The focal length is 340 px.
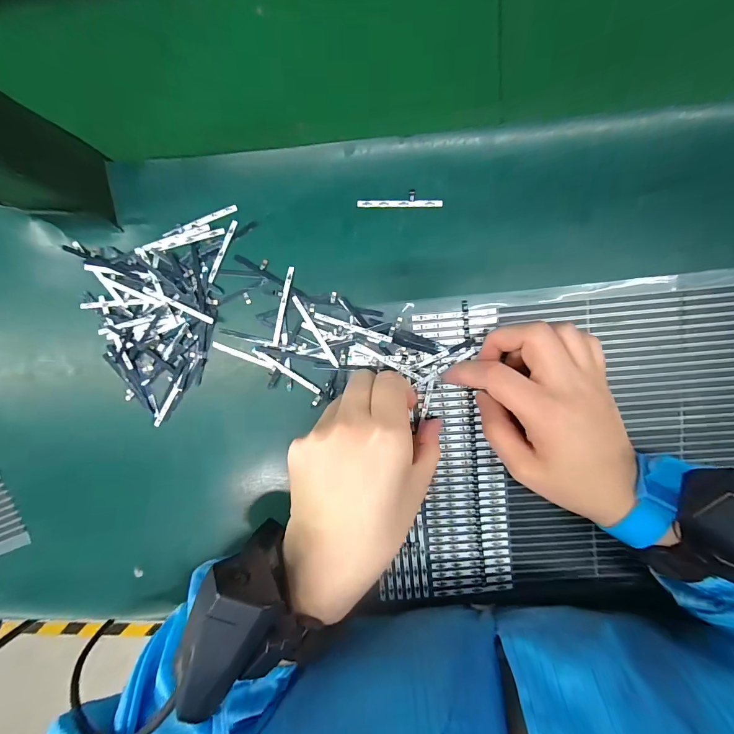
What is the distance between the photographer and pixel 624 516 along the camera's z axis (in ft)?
0.666

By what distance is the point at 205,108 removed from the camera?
359 mm

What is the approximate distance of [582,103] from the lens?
55.7 centimetres

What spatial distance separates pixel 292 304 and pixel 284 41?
32.5 centimetres

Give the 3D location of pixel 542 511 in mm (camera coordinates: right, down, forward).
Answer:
(132, 109, 259)

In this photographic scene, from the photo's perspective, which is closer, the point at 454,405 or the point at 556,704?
the point at 556,704

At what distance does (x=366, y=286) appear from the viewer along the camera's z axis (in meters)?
0.256

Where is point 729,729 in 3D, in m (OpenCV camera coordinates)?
(0.151, 0.151, 0.143)

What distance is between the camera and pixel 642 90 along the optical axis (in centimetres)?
48.6

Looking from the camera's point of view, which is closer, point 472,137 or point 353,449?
point 353,449

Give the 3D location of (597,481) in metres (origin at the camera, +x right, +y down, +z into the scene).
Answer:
(0.135, 0.067, 0.201)

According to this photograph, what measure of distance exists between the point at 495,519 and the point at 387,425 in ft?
0.456

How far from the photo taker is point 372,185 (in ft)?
0.801

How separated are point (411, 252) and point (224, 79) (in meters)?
0.307

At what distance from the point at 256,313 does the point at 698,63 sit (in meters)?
0.617

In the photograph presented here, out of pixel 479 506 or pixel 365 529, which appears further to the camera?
pixel 479 506

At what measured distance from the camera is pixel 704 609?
0.635 ft

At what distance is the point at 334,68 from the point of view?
15.45 inches

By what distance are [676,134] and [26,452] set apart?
540 millimetres

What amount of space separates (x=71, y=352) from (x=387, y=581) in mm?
304

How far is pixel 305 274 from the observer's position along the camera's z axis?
0.255 meters
